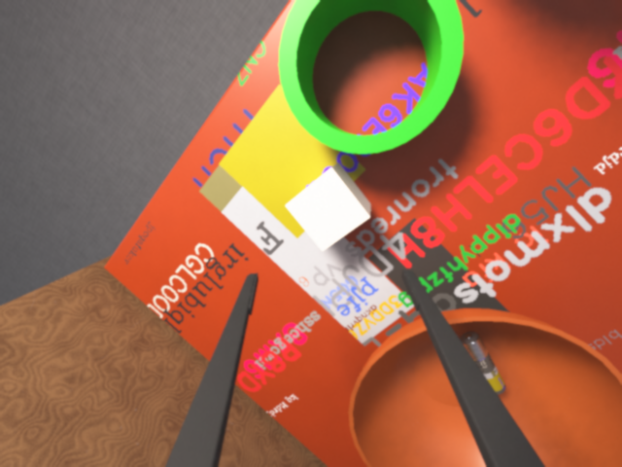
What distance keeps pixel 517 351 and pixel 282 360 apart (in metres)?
0.196

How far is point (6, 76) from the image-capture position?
3.522 ft

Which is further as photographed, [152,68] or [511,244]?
[152,68]

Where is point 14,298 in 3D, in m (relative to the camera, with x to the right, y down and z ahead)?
(-1.327, 0.289, 1.392)

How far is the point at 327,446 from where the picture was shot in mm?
316

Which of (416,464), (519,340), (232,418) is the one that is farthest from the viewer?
(232,418)

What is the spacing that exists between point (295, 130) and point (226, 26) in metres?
0.869

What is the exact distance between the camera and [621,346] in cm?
23.0

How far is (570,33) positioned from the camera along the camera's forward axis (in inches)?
7.19

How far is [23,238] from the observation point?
1.277 meters

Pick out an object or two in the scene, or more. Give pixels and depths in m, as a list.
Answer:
- battery (483, 360): 0.233 m
- cube (330, 207): 0.201 m
- bowl (537, 394): 0.241 m

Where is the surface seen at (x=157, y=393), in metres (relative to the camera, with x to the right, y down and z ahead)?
(-0.130, 0.135, 0.264)

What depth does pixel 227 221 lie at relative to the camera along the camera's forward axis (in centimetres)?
26.2

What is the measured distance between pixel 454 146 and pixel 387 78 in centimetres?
6.4

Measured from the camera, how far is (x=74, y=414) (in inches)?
8.50

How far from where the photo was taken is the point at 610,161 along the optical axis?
198mm

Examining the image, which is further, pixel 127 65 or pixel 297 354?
pixel 127 65

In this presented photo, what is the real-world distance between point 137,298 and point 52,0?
1.197m
